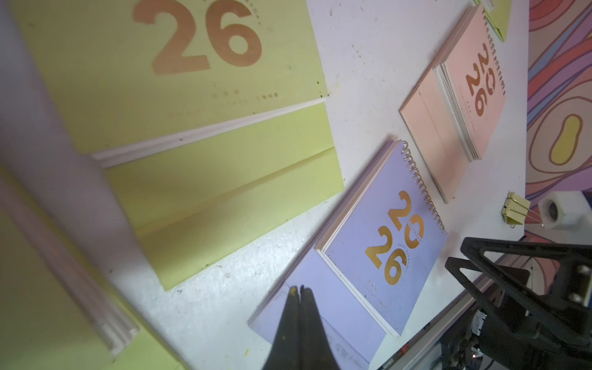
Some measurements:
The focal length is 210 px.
1. Camera-to-point at (518, 71) range (m)?
0.393 m.
2. How far does the point at (466, 156) lie from the point of view of this shot (m)?
0.309 m.
3. How far off is the point at (375, 337) from whoever took this picture (m)?
0.223 m.
4. Judging from the image, how far is the point at (533, 45) from the point at (151, 83) (m)?
0.705 m.
5. Quick one: depth of the point at (533, 45) (m)?
0.438 m.
